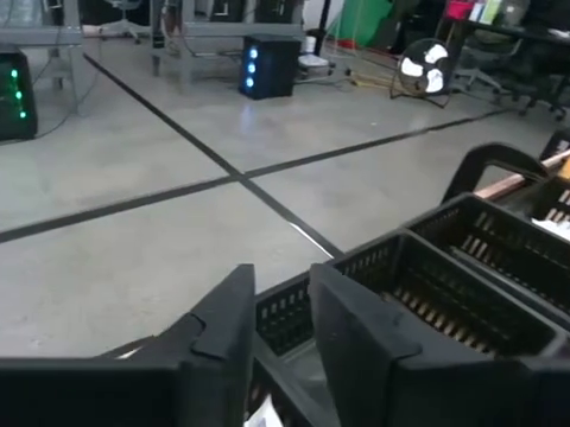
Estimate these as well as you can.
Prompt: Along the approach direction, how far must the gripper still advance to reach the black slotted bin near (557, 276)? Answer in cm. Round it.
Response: 17

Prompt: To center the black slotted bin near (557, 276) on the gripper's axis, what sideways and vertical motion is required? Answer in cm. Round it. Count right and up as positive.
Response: [23, -9]

